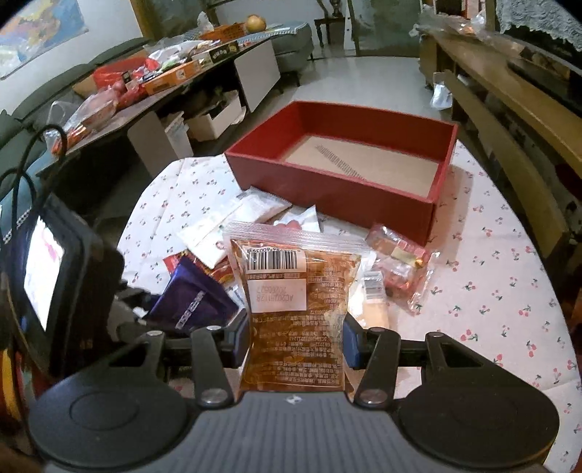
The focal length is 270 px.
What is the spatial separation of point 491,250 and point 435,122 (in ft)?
0.65

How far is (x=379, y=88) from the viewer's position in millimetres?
1341

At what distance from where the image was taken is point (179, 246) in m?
0.36

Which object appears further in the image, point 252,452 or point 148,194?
point 148,194

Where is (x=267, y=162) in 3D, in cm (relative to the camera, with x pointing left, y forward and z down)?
(3.4, 32.6, -11.3)

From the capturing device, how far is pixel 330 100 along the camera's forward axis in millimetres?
1296

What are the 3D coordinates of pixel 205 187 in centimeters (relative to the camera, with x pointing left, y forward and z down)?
(15.1, 43.6, -11.2)

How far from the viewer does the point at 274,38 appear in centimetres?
124.7

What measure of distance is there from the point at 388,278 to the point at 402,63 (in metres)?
2.34

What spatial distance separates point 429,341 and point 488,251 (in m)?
0.26

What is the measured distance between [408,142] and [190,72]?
707 millimetres

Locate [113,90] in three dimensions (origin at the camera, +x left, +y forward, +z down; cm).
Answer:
(62.6, 65.3, -56.4)

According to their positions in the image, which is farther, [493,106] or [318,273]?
[493,106]

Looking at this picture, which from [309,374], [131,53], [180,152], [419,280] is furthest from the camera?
[131,53]

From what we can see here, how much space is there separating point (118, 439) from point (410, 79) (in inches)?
78.77

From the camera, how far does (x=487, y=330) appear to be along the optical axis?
0.680 ft

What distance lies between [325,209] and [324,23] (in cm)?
344.1

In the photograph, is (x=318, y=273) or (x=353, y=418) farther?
(x=318, y=273)

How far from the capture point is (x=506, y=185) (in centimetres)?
48.9

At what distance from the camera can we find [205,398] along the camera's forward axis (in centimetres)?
5.4

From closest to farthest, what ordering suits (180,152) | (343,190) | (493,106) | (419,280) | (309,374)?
(309,374)
(419,280)
(343,190)
(493,106)
(180,152)

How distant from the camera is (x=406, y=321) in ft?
0.77

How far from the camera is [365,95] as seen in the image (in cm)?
129.0
